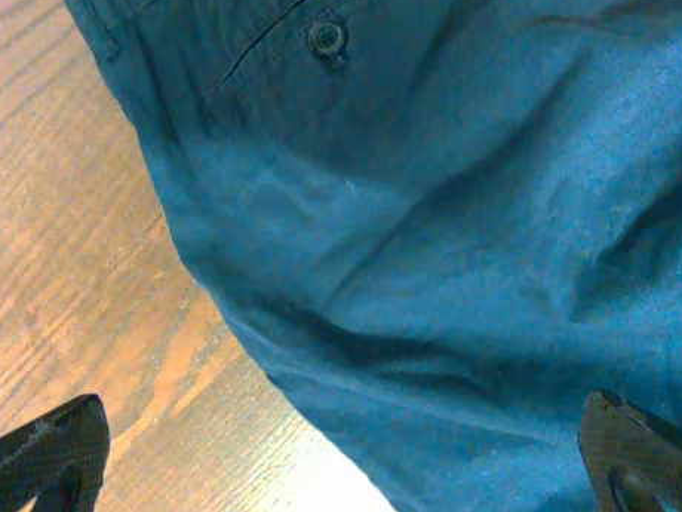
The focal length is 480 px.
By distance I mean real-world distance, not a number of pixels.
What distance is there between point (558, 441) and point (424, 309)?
0.07 metres

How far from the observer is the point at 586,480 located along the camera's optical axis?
20.1cm

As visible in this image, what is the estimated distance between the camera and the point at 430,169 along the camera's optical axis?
19.3cm

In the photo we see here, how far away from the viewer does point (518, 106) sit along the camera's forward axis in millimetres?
173

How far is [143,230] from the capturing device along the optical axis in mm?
278

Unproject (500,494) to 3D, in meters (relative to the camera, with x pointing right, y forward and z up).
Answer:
(0.072, 0.215, -0.107)

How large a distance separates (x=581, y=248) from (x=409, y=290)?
68mm

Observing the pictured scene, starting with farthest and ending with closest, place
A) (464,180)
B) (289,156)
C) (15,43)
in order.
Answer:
(15,43)
(289,156)
(464,180)

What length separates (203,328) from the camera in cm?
27.5

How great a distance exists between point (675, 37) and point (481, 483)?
7.40 inches

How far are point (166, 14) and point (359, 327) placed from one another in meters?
0.18

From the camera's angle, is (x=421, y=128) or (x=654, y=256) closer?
(x=654, y=256)

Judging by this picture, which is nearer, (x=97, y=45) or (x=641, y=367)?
(x=641, y=367)

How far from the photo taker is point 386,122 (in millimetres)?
197

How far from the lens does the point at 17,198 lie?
28.5 cm

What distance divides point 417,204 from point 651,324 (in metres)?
0.09

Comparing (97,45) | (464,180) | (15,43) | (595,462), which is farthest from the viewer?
(15,43)

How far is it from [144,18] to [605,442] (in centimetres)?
26.0

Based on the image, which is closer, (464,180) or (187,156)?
(464,180)

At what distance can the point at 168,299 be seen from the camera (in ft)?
0.91

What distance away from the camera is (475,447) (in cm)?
21.1

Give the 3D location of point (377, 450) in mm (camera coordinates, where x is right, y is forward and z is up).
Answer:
(17, 228, -92)

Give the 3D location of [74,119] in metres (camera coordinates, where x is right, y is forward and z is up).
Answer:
(-0.157, 0.281, 0.080)
